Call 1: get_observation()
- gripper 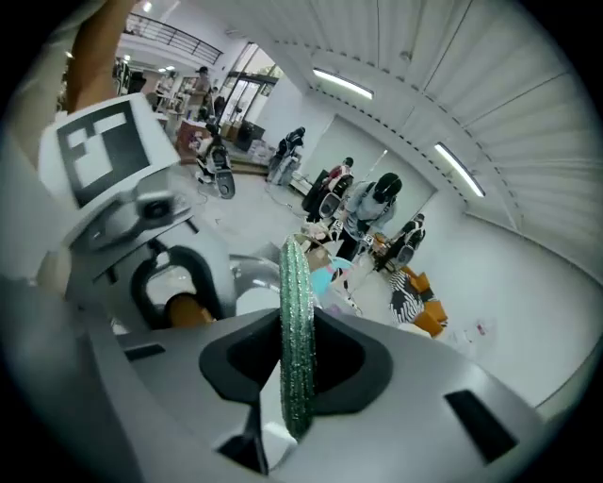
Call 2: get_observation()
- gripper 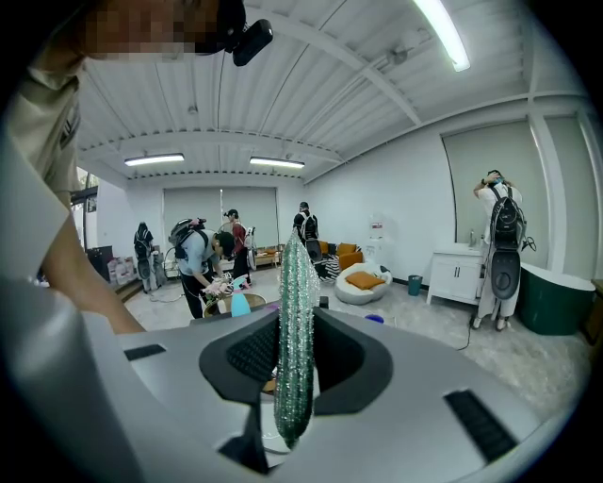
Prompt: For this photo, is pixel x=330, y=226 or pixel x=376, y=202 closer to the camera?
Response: pixel x=376, y=202

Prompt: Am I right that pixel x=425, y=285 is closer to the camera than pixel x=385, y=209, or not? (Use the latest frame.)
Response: yes

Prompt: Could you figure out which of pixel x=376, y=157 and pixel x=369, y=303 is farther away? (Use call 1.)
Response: pixel x=376, y=157

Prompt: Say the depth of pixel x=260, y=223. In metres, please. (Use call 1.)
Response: about 2.29 m

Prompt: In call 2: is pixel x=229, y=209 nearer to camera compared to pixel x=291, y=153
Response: no

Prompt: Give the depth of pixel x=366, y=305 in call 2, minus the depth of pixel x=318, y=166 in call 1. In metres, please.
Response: -2.21 m

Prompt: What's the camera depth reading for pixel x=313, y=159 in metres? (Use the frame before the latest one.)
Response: about 4.07 m

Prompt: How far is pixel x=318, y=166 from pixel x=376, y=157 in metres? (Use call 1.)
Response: about 1.72 m

